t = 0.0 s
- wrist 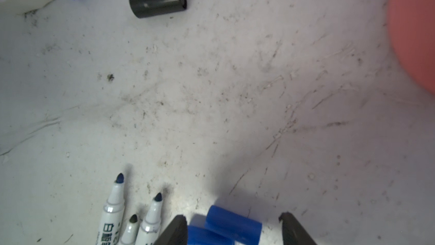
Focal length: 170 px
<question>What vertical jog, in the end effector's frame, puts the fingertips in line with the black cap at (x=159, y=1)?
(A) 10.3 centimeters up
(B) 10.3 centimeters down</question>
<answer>A</answer>
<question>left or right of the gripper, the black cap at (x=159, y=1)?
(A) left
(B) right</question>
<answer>A</answer>
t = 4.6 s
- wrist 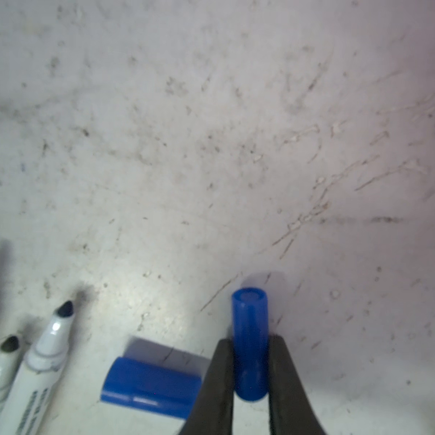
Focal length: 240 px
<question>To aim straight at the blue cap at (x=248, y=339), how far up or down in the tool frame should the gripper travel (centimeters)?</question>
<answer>1.3 centimeters up</answer>
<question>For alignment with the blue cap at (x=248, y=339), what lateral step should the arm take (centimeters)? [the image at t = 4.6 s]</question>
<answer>0.1 centimeters right</answer>
